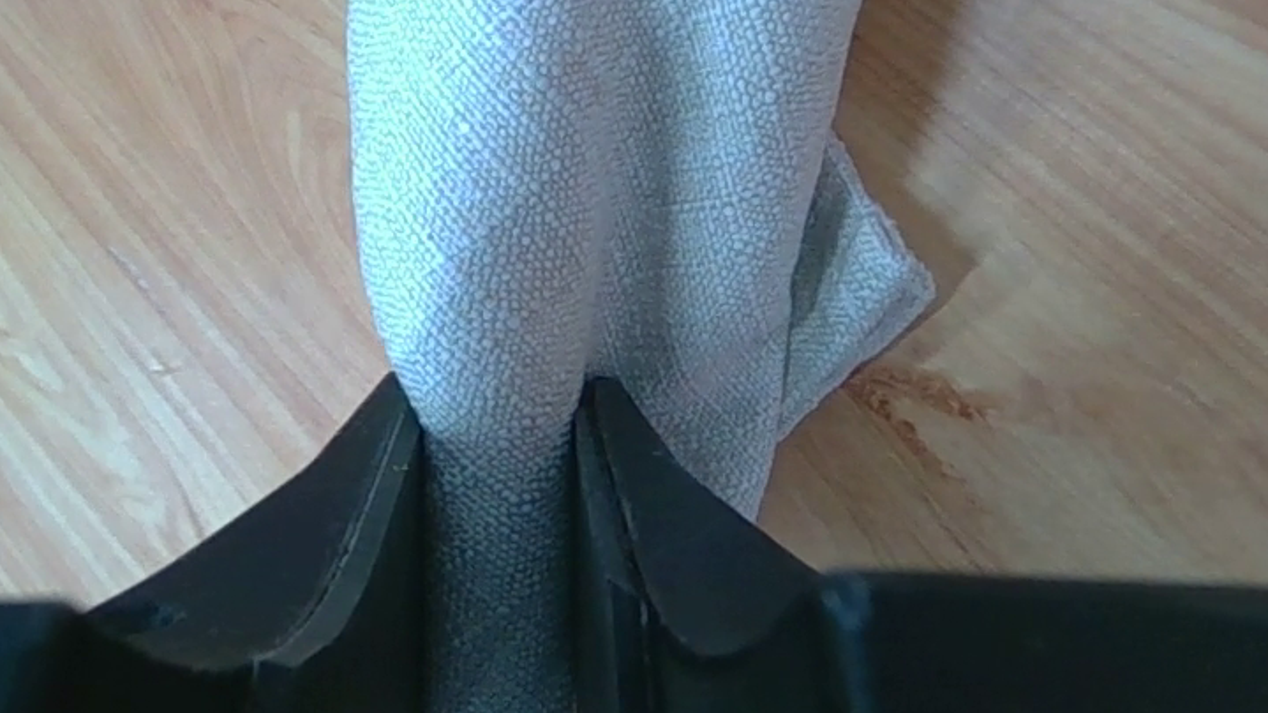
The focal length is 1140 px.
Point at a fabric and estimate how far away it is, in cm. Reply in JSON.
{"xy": [602, 39], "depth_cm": 12.3}
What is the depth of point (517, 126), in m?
0.12
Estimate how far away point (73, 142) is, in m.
0.22
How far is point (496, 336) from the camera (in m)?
0.12
